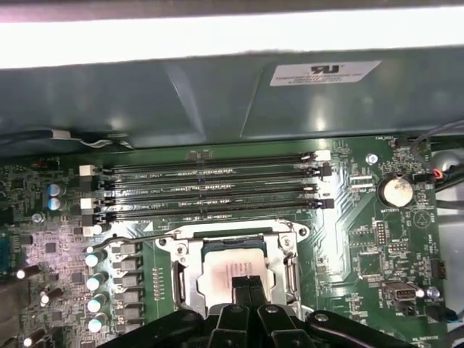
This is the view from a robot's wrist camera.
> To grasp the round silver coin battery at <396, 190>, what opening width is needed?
0.023 metres
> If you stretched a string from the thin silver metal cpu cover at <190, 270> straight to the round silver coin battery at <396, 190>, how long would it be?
0.147 metres
